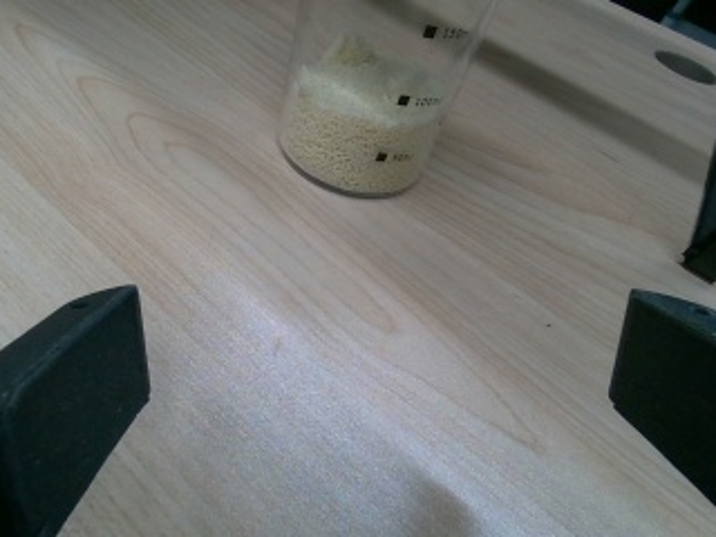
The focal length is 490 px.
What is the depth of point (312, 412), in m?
0.119
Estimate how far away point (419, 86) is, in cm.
14.6
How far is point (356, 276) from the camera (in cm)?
15.2
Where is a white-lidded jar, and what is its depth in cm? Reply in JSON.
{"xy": [383, 50], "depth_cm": 13.9}
